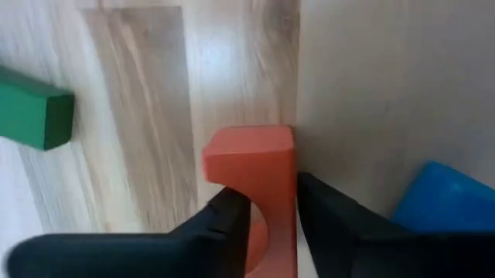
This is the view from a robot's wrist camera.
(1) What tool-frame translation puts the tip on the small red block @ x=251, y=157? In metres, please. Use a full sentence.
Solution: Along the gripper's own axes, the small red block @ x=251, y=157 is offset from the fingertips by 0.009 metres to the left, 0.026 metres up and 0.029 metres back.
